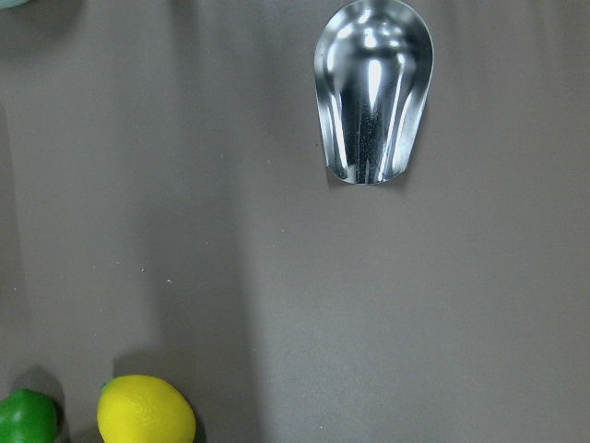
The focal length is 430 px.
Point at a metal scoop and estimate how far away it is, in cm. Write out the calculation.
Position in the image: (373, 50)
Opposite edges: (316, 91), (427, 91)
Size in the image = 427 − 316 = 111 px
True size ≈ 9.2 cm
Distance from the camera = focal length × true size ÷ size in the image = 430 × 9.2 ÷ 111 = 35.6 cm
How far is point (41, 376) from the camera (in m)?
0.401
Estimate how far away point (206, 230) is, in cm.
39.1
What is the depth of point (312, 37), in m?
0.383
